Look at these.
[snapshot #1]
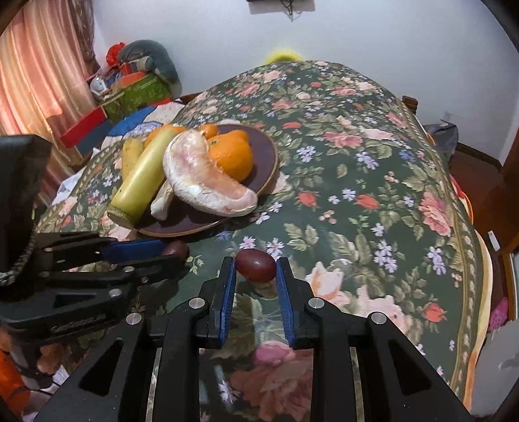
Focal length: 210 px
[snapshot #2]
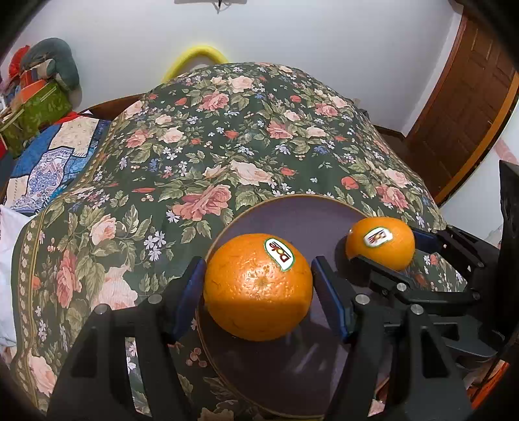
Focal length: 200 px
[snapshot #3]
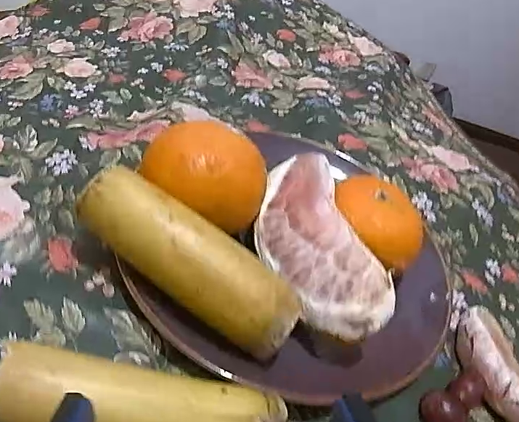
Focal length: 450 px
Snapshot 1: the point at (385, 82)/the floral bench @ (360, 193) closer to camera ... the floral bench @ (360, 193)
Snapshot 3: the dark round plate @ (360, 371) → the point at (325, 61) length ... 454 mm
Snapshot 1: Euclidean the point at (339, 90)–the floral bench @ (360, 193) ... 384 mm
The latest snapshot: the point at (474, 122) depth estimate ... 2022 mm
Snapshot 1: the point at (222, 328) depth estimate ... 66 mm
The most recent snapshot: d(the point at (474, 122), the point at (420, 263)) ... 2072 mm
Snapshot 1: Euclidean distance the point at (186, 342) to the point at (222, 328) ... 16 mm
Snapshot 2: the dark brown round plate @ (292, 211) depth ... 178 mm
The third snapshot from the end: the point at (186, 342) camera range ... 53 mm
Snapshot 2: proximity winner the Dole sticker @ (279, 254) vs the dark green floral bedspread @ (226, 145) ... the Dole sticker
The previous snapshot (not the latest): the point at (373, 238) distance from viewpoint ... 133 mm
